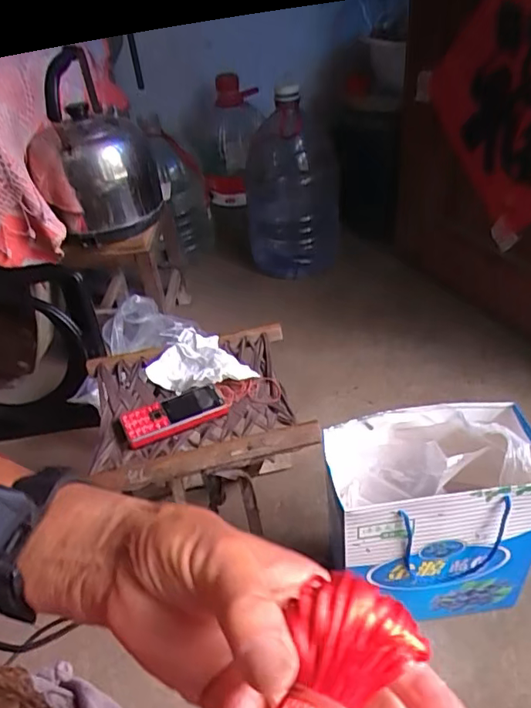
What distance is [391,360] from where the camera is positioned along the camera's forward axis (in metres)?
1.218

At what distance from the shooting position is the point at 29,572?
264mm

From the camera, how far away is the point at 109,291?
1424 mm

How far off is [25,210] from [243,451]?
1.997ft

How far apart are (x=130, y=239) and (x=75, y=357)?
11.73 inches

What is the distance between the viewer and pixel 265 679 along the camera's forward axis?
0.171m

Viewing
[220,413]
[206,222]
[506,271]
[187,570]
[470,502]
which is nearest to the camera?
[187,570]

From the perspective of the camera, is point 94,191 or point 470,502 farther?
point 94,191

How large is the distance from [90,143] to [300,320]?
0.792m

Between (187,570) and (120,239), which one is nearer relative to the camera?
(187,570)

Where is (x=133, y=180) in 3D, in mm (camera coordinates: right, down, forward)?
(-246, -324, 1011)

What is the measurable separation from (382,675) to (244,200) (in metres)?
1.488

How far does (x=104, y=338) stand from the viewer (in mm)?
1079

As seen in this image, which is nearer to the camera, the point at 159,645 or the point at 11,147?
the point at 159,645

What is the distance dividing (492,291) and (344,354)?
1.347 feet

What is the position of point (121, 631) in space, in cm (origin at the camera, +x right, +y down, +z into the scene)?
(-6.3, 12.1, 23.6)

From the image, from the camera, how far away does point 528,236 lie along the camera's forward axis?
107.6cm

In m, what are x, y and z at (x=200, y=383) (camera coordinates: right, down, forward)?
(-0.086, 0.039, 0.711)

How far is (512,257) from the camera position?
3.838ft

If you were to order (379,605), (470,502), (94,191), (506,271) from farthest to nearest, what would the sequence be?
(506,271) > (94,191) > (470,502) > (379,605)

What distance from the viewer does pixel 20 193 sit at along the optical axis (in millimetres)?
903

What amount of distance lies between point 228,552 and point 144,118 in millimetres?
1450

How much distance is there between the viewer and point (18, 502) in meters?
0.242
